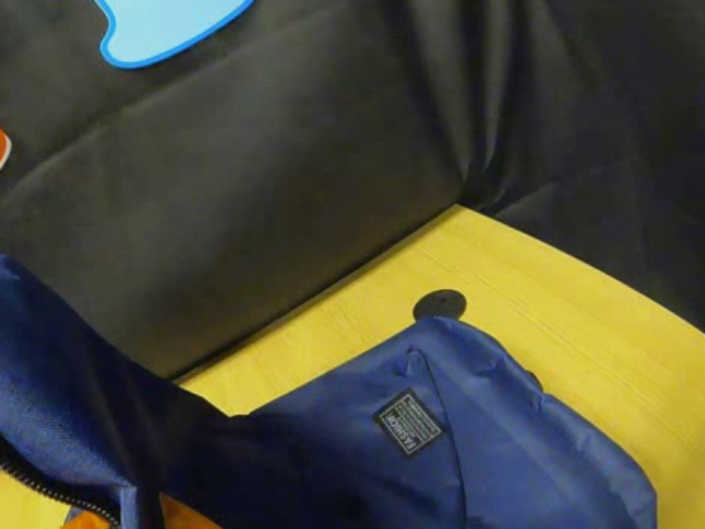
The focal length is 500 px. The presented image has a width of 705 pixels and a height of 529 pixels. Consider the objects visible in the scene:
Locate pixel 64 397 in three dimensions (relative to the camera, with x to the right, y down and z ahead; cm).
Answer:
(-6.7, 3.7, 9.6)

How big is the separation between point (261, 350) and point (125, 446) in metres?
0.344

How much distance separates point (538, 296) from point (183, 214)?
12.52 inches

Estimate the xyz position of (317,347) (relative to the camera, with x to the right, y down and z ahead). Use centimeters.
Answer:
(-3.0, 8.4, 43.3)

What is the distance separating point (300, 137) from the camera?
0.412 metres

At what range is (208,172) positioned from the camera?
37.9cm

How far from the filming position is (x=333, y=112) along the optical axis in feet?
1.373

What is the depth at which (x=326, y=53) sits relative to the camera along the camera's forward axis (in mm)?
394

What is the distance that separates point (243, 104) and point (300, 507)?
33.7 centimetres

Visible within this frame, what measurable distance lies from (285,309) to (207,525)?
1.230 feet

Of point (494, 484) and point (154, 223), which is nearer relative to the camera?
point (494, 484)

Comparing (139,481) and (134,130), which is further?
(134,130)

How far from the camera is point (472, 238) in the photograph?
1.639 feet

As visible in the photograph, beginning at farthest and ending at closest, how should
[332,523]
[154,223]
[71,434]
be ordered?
[154,223]
[332,523]
[71,434]

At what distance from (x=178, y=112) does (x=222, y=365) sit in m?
0.269

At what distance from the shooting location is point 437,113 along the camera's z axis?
1.575 ft

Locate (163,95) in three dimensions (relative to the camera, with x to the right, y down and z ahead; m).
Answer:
(-0.135, -0.153, 0.336)

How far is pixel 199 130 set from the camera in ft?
1.186

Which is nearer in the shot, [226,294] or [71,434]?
[71,434]

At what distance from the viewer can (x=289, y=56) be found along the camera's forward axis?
0.378 m

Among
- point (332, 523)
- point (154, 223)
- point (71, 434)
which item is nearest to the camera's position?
point (71, 434)

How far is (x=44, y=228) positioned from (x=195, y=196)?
0.421 ft

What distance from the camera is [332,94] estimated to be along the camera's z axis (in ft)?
1.350
